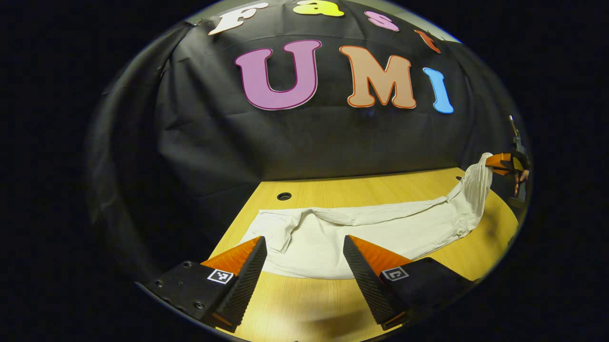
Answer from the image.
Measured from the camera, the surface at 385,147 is 56.0 centimetres away.
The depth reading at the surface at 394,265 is 7.3 centimetres.
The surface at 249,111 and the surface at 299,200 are 40.4 centimetres apart.
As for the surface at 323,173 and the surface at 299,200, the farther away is the surface at 323,173.
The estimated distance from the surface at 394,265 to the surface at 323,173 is 56.2 centimetres.
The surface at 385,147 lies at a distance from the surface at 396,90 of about 28.2 centimetres.
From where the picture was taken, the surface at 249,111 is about 48.4 centimetres away.
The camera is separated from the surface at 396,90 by 43.4 centimetres.
